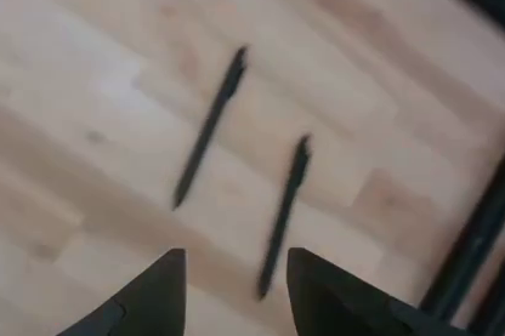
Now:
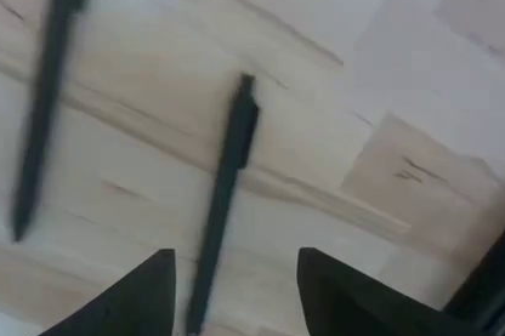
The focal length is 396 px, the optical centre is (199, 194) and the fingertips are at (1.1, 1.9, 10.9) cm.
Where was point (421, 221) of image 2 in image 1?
[400, 235]
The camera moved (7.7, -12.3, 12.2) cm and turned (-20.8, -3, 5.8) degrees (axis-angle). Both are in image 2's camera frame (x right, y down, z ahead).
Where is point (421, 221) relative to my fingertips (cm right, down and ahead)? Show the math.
Match in image 1: (400, 235)
Lens distortion: small
With the camera's turn undone = (400, 235) rotated by (20.8, 3, -5.8) degrees = (431, 64)
Disparity in y = 64 − 221 = -157 px
Pixels from centre = 64 − 194 = -130 px
Depth = (focal length × move down − pixels from centre × move ahead) ÷ disparity = (396 × (-12.3) − (-130) × 12.2) ÷ (-157) = (-4870.8 − (-1586)) ÷ (-157) = -3284.8 ÷ (-157) = 20.9 cm
Right of the camera ≈ 11.9 cm
Down from the camera ≈ 1.5 cm
From the fingertips = (right, down, depth) − fingertips = (11.9, 1.5, 20.9) − (1.1, 1.9, 10.9) = (10.8, -0.4, 10.0) cm
Between the fingers? no
